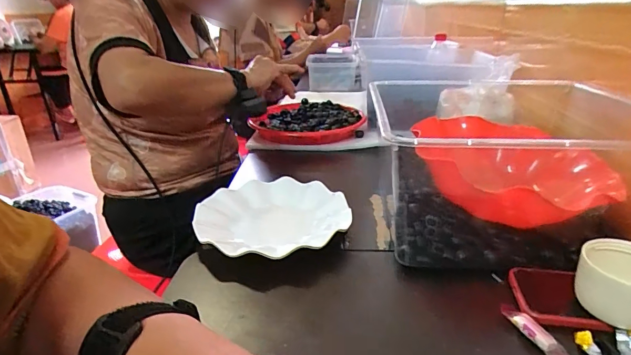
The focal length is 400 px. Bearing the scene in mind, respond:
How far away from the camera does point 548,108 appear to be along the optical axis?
0.76m

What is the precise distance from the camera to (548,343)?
12.28 inches

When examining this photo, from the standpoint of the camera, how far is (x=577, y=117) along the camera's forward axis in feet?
1.93

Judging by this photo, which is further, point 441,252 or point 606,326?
point 441,252

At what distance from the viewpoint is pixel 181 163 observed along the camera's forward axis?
793mm

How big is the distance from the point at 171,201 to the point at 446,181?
1.748ft

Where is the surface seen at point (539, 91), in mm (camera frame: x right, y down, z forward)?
(406, -157, 731)

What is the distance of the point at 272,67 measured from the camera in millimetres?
744

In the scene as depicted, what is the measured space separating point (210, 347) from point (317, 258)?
0.700ft

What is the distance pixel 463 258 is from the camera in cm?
40.7

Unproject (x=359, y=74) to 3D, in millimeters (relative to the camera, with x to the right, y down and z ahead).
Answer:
(144, -340, 1323)

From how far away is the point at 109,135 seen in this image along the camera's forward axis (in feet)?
2.46

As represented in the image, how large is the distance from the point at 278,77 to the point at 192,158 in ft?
0.77

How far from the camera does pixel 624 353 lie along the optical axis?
1.037 feet

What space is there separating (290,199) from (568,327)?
1.108 ft

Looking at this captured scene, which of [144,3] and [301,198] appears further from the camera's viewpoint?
[144,3]

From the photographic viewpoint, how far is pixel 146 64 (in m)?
0.57

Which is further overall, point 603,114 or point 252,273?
point 603,114

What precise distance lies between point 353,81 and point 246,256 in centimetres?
107.5

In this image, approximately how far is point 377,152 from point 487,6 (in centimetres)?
64.5

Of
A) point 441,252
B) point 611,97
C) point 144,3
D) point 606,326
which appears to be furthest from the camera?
point 144,3

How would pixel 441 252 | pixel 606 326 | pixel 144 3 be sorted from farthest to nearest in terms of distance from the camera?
pixel 144 3 → pixel 441 252 → pixel 606 326

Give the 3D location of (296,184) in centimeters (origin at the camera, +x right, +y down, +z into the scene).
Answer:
(-2.7, 0.9, 56.9)
